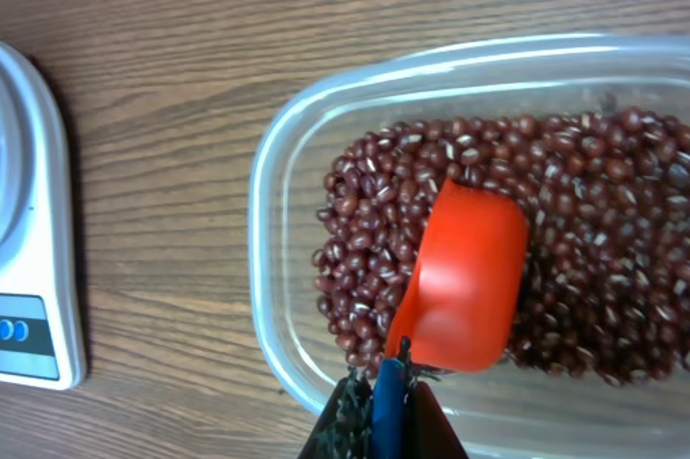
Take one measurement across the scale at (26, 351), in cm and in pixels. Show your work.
Actual size ≈ 20.2 cm
Edges: (26, 60), (26, 385)
Apparent size = 385 − 60 = 325 px
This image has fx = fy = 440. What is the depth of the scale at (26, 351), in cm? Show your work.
Depth = focal length × actual size ÷ apparent size = 440 × 20.2 ÷ 325 = 27.3 cm
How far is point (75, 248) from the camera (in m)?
0.28
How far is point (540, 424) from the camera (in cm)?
19.3
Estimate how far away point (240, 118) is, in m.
0.23
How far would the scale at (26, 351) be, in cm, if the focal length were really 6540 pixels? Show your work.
Depth = focal length × actual size ÷ apparent size = 6540 × 20.2 ÷ 325 = 406.5 cm
